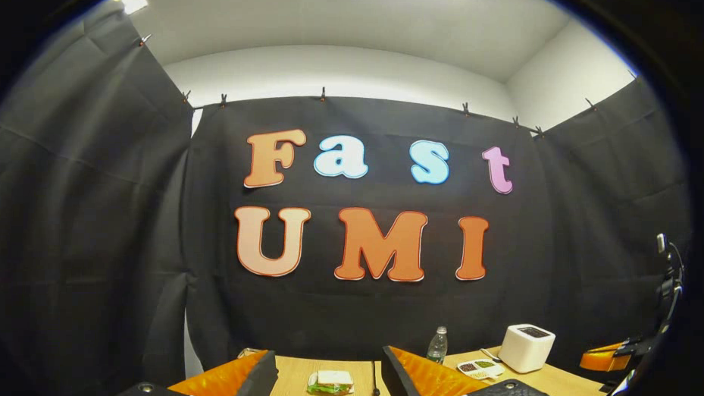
### How far off is the surface at 523,142 from whoever took this picture? Use a full sentence.
The surface at 523,142 sits 114.0 cm from the camera.

### Estimate depth: the surface at 520,151. Use a full sentence.
The estimated depth of the surface at 520,151 from the camera is 112.0 cm.

### distance from camera to the surface at 241,173? Use a full sentence.
The photo places the surface at 241,173 at a depth of 101.9 cm.

